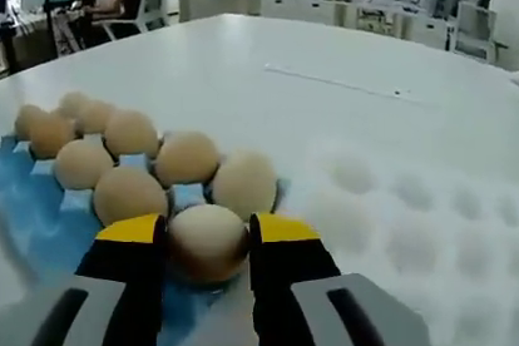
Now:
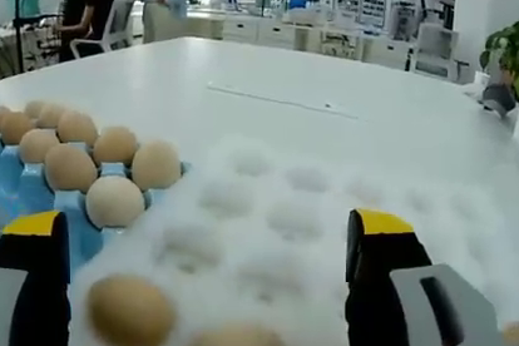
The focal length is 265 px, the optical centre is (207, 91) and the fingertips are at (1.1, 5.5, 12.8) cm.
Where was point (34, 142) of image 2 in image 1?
[75, 157]
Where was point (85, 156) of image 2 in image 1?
[148, 176]
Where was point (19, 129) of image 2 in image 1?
[54, 136]
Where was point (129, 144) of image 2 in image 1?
[208, 157]
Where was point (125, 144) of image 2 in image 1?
[202, 157]
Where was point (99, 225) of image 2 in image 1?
[188, 284]
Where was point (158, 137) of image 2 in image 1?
[243, 143]
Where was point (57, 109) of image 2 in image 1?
[103, 108]
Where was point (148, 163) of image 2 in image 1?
[238, 185]
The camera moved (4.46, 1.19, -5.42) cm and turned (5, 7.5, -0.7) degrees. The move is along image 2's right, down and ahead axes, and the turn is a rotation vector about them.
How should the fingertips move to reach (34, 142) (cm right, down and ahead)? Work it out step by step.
In image 1: (75, 157)
Lens distortion: noticeable, but triangulation still works here
Corrected for the turn = (75, 157) rotated by (-5, -7.5, 0.7) degrees = (23, 187)
Parallax in y = 187 − 142 = 45 px
Pixels from centre = 187 − 91 = 96 px
Depth = (focal length × move down − pixels from centre × move ahead) / parallax = (265 × 1.19 − 96 × (-5.42)) / 45 = (315.35 − (-520.32)) / 45 = 835.67 / 45 = 18.6 cm
Right of the camera ≈ -14.6 cm
Down from the camera ≈ 4.2 cm
From the fingertips = (right, down, depth) − fingertips = (-14.6, 4.2, 18.6) − (1.1, 5.5, 12.8) = (-15.7, -1.3, 5.8) cm
Would closing now pinch that exact spot? no
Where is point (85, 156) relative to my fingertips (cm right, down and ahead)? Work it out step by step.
In image 1: (148, 176)
Lens distortion: noticeable, but triangulation still works here
Corrected for the turn = (148, 176) rotated by (-5, -7.5, 0.7) degrees = (106, 205)
Parallax in y = 205 − 156 = 49 px
Pixels from centre = 205 − 91 = 114 px
Depth = (focal length × move down − pixels from centre × move ahead) / parallax = (265 × 1.19 − 114 × (-5.42)) / 49 = (315.35 − (-617.88)) / 49 = 933.23 / 49 = 19.0 cm
Right of the camera ≈ -9.6 cm
Down from the camera ≈ 5.1 cm
From the fingertips = (right, down, depth) − fingertips = (-9.6, 5.1, 19.0) − (1.1, 5.5, 12.8) = (-10.7, -0.4, 6.2) cm
Would closing now pinch that exact spot? no
